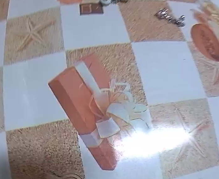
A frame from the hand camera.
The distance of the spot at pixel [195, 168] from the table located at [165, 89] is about 7.6cm.
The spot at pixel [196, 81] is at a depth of 18.0cm.
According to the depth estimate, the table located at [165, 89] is 17.4cm from the camera.
